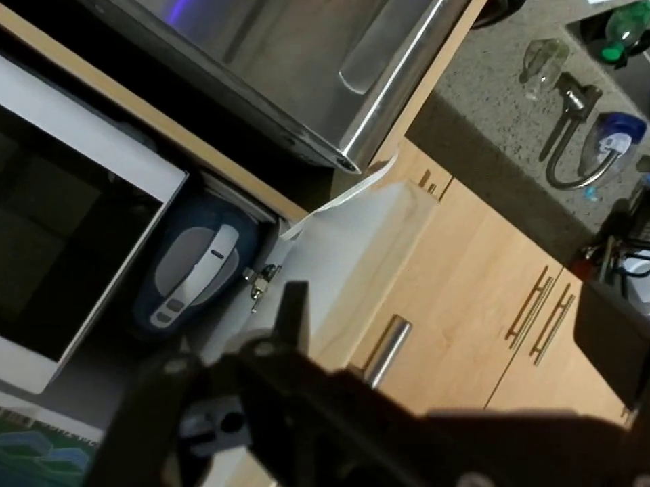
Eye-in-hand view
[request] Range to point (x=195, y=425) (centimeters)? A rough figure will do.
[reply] 11 cm
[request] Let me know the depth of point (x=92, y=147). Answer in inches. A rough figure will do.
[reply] 21 in
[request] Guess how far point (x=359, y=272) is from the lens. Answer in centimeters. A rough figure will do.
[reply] 22 cm
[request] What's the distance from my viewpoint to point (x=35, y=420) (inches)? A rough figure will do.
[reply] 24 in
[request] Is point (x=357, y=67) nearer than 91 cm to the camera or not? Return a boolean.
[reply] true
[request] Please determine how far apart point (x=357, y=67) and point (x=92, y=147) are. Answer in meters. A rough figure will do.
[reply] 0.28 m
